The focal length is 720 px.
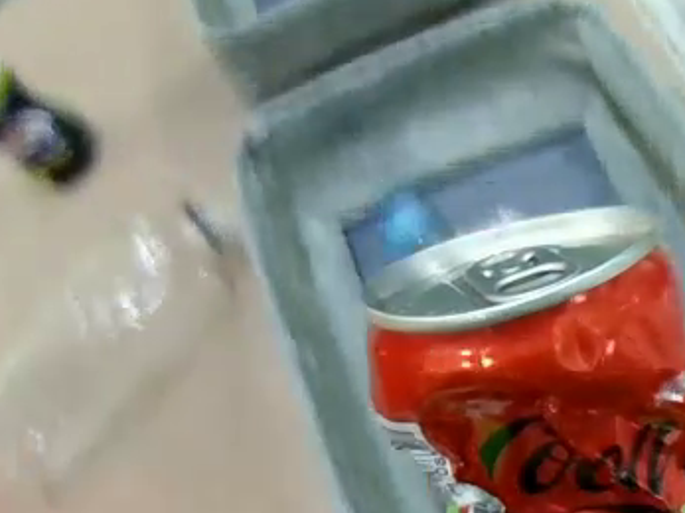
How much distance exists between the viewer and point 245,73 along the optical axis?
19.02 inches

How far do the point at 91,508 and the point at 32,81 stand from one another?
395mm

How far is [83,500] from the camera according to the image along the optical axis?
1.466 feet

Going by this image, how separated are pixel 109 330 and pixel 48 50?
0.313 meters

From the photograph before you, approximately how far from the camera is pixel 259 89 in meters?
0.497

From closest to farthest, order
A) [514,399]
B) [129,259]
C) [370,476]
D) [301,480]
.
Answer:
[514,399] < [370,476] < [301,480] < [129,259]

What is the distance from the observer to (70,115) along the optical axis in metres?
0.556

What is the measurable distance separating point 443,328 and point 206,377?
14.27 inches

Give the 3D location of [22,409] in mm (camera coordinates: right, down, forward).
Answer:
(-241, 105, 489)

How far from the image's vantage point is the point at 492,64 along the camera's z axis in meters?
0.404

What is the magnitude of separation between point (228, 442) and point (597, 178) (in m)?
0.273

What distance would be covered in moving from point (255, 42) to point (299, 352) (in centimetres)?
21.5

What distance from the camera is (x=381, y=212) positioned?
0.440m

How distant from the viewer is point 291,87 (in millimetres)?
499

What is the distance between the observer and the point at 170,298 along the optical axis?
477 millimetres

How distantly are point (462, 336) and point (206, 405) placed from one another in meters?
0.362

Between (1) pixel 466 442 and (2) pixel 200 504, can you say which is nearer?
(1) pixel 466 442

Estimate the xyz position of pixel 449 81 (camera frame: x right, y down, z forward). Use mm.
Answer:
(60, -104, 410)

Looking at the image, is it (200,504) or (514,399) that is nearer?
(514,399)

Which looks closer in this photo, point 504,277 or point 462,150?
point 504,277

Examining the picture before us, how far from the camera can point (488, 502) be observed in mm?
111

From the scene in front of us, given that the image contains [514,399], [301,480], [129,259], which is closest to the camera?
[514,399]

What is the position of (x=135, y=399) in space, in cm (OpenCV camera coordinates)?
(-14.0, 9.1, 45.9)
